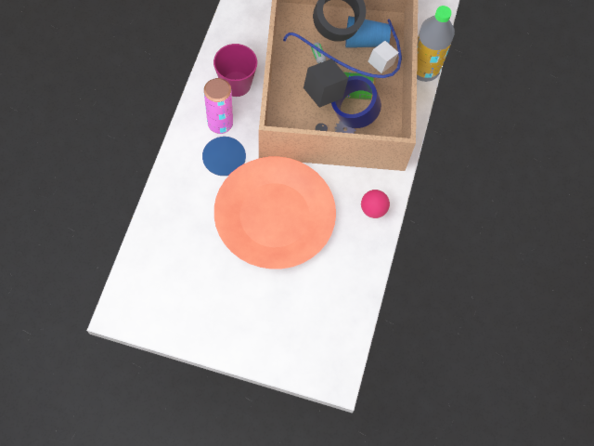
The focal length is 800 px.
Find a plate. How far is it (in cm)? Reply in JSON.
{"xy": [275, 213], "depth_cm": 158.1}
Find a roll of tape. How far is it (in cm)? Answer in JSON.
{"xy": [368, 113], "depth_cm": 157.2}
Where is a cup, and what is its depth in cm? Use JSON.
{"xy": [236, 67], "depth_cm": 169.0}
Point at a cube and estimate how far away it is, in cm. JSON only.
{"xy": [325, 83], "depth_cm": 152.9}
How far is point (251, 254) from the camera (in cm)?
153.4
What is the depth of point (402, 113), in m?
1.676
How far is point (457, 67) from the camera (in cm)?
270.8
